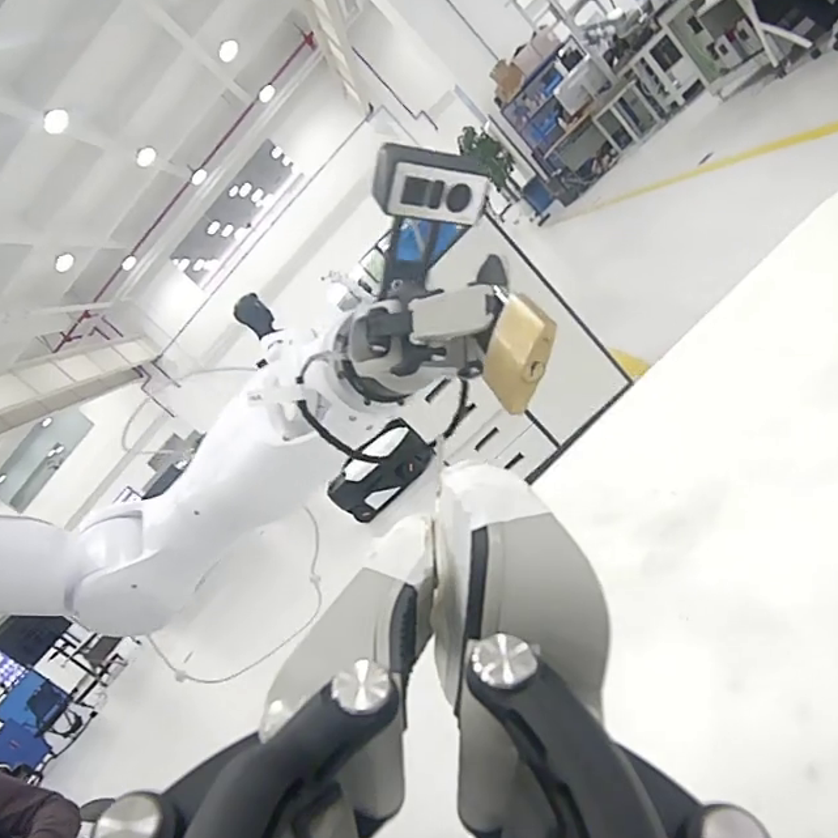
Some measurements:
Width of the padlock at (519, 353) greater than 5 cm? No
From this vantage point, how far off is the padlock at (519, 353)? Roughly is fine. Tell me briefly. From where the picture was taken, the padlock at (519, 353) is about 0.27 m away.
